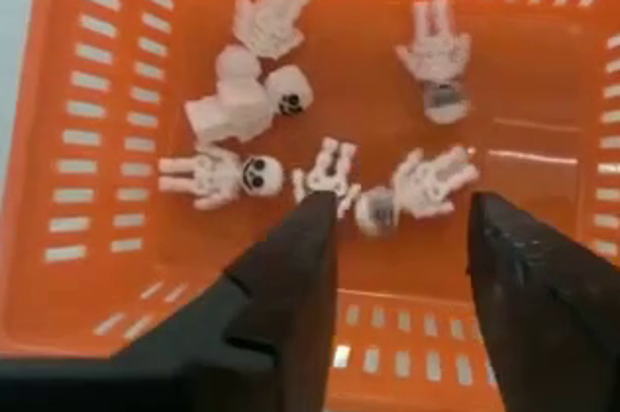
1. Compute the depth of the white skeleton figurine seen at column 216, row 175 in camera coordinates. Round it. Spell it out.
Eighteen centimetres
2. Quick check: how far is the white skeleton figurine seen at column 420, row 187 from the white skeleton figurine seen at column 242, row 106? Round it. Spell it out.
Five centimetres
